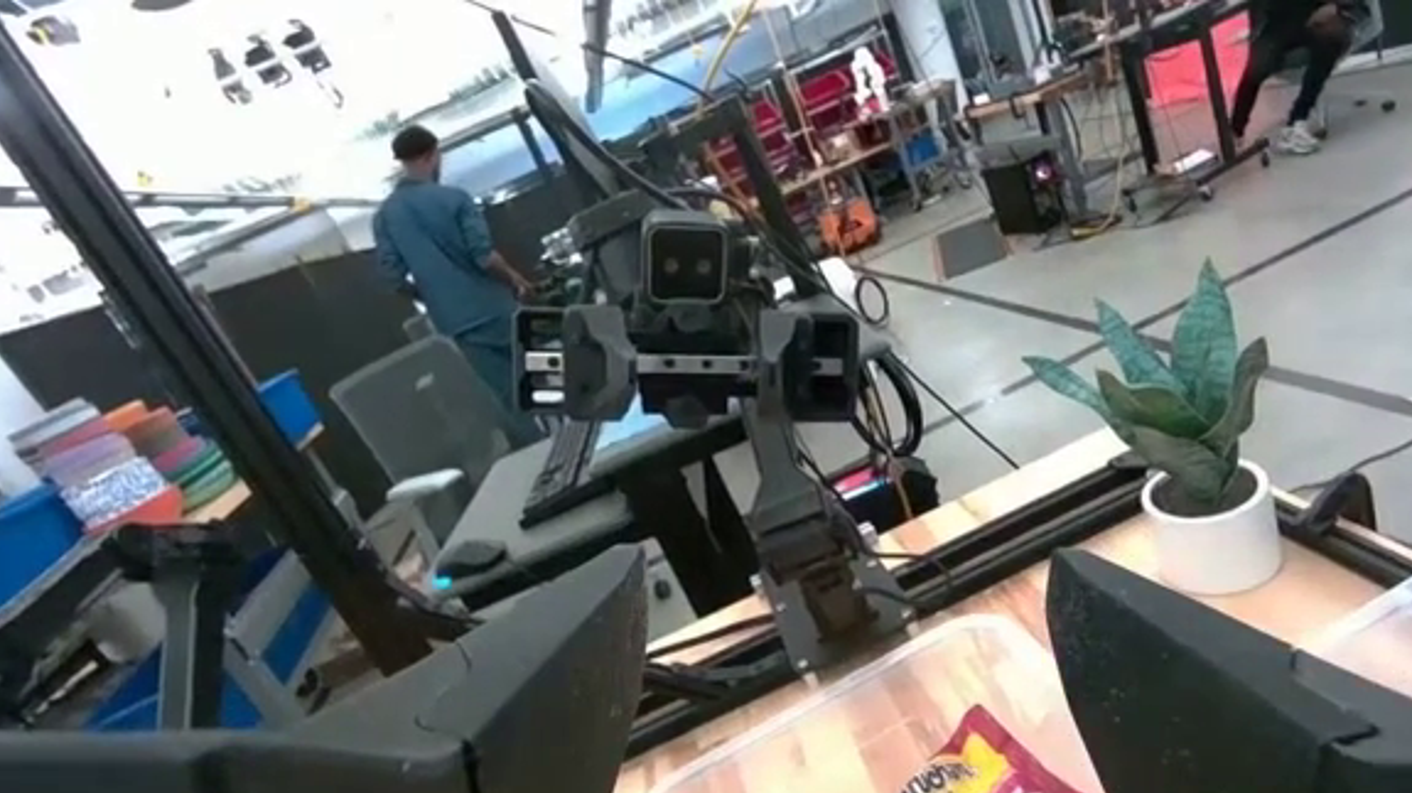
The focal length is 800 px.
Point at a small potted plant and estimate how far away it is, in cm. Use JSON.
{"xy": [1177, 408], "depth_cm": 59.8}
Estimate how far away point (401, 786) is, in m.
0.049
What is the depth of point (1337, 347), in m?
2.692
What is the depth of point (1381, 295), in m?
2.895
